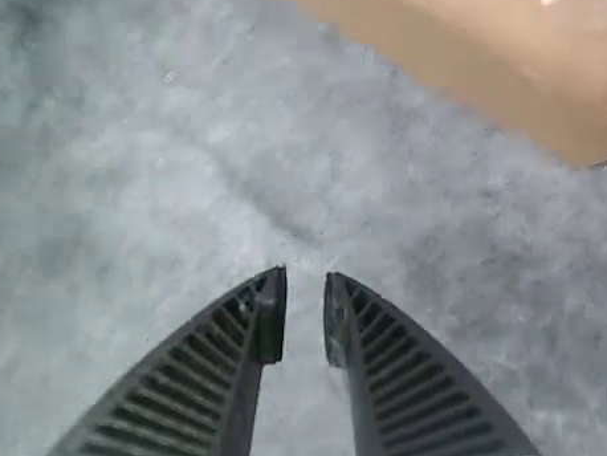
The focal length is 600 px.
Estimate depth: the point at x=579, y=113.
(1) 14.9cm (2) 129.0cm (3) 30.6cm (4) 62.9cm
1
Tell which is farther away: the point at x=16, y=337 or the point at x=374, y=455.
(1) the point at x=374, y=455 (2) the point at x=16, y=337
2
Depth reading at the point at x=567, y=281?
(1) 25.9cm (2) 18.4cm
2
